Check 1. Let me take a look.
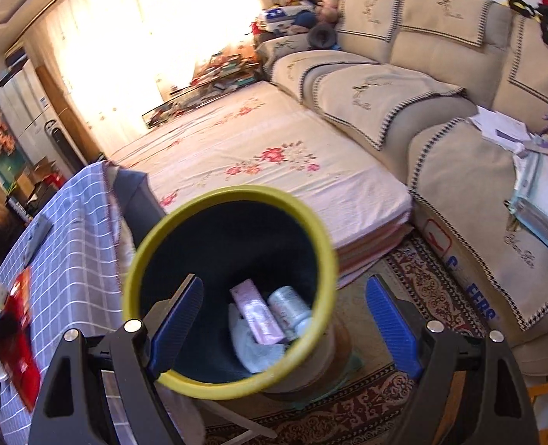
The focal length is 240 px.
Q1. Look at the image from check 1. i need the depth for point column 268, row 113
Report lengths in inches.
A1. 59.4

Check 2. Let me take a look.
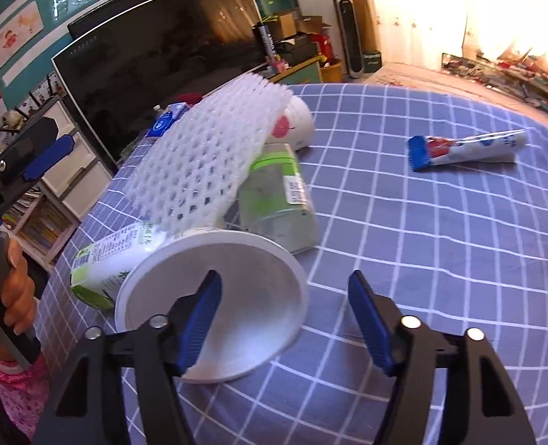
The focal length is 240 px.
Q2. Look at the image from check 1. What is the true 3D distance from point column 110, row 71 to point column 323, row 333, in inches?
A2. 115.4

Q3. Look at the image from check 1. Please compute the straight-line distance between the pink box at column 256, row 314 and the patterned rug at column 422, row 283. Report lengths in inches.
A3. 28.4

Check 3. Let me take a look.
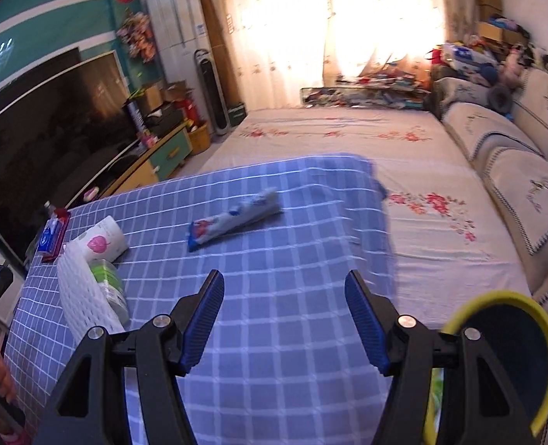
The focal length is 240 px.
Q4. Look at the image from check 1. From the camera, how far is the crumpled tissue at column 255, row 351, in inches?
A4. 12.9

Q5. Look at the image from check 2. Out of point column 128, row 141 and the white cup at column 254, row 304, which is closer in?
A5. white cup at column 254, row 304

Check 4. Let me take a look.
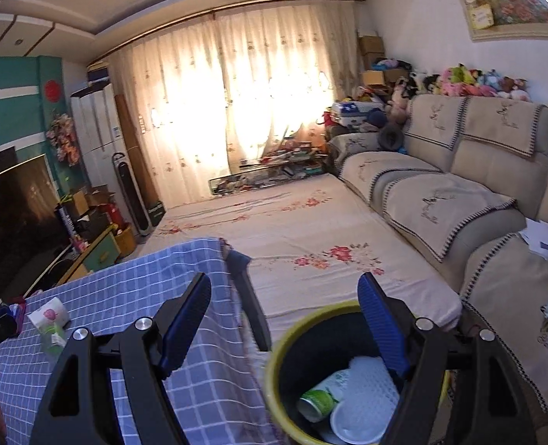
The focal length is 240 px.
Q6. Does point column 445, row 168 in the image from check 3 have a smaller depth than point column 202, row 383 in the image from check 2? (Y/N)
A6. N

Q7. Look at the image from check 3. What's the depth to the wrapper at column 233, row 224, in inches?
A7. 10.8

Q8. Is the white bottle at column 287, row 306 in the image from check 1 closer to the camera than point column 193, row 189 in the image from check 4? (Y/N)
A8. Y

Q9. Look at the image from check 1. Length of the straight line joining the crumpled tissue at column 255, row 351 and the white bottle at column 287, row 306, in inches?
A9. 3.5

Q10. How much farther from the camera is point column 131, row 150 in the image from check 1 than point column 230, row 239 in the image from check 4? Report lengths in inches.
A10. 13.8

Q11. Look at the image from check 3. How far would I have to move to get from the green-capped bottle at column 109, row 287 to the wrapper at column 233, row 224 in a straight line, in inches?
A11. 6.4

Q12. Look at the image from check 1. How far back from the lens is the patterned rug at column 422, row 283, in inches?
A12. 29.9

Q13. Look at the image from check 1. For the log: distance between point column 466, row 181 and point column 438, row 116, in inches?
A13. 12.3

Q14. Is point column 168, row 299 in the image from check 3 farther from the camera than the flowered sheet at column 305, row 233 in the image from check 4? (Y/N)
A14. N

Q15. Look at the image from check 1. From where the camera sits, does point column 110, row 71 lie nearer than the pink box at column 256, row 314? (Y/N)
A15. N

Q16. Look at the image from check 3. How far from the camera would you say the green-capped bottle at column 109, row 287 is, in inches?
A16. 8.1

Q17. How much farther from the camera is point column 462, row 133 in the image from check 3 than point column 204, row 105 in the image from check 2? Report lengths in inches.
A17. 37.0

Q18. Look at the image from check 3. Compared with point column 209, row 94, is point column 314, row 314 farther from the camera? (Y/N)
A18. N

